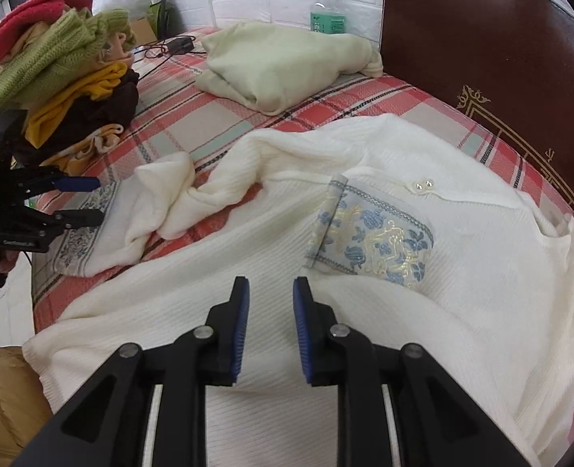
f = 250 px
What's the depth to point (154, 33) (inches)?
26.9 in
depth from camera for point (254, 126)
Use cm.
24.6 cm
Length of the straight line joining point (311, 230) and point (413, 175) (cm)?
10.7 cm
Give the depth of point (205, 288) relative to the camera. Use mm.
156 mm
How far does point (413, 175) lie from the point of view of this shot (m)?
0.190 m
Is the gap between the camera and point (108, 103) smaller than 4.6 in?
no
